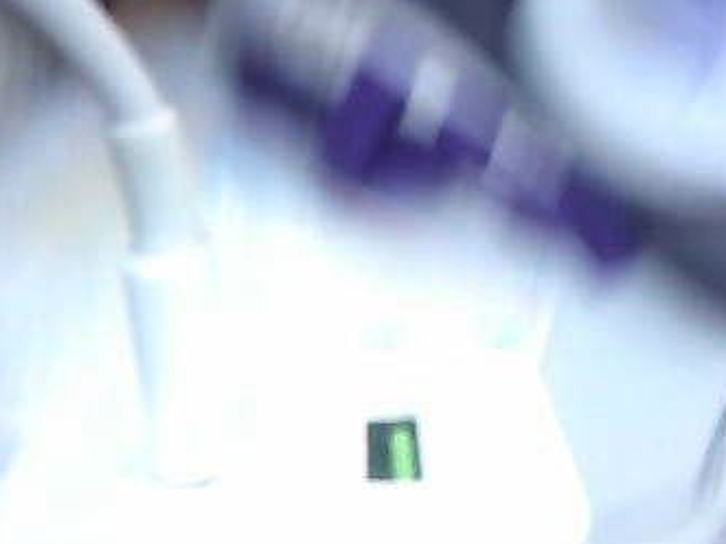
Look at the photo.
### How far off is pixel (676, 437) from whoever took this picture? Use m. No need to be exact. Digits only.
0.53

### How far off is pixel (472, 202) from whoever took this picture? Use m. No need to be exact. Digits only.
0.58

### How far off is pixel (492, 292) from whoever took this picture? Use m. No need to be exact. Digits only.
0.55

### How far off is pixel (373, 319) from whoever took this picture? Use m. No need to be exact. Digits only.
0.51

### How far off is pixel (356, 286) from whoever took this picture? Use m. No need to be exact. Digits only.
0.52

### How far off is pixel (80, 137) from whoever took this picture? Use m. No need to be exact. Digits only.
0.54

